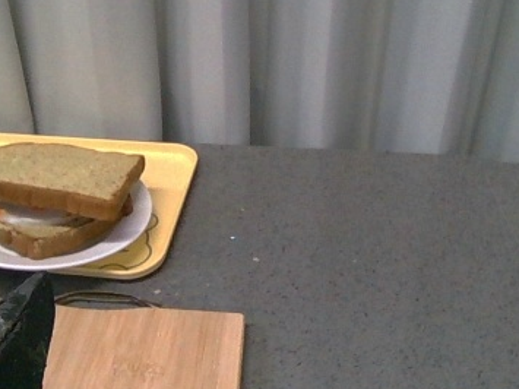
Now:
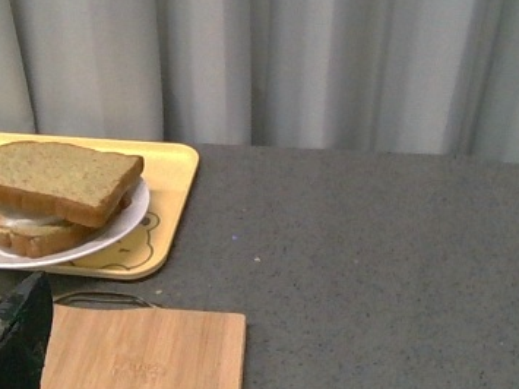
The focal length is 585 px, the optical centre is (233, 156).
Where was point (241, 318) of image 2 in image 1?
[240, 317]
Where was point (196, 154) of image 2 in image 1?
[195, 154]
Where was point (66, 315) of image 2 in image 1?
[65, 314]
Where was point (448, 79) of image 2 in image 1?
[446, 79]
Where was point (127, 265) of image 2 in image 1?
[126, 265]
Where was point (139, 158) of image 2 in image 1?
[141, 157]
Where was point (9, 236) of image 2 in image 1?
[11, 233]
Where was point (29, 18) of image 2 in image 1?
[28, 18]
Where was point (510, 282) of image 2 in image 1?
[509, 282]
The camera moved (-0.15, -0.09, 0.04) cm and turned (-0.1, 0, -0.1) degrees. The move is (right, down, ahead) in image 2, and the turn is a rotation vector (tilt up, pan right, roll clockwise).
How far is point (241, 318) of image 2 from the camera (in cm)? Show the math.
In image 1: (240, 317)
Lens distortion: small
Corrected for the turn = (240, 317) rotated by (0.1, 0, 0.1) degrees = (240, 316)
Shift in y = 316 - 318 = -2 px, too small to triangulate
Estimated depth ≈ 45.2 cm
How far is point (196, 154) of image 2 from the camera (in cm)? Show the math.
In image 1: (195, 154)
Lens distortion: small
Corrected for the turn = (195, 154) rotated by (0.1, 0, 0.1) degrees = (195, 153)
Shift in x = 195 - 196 = -1 px, too small to triangulate
Estimated depth ≈ 68.5 cm
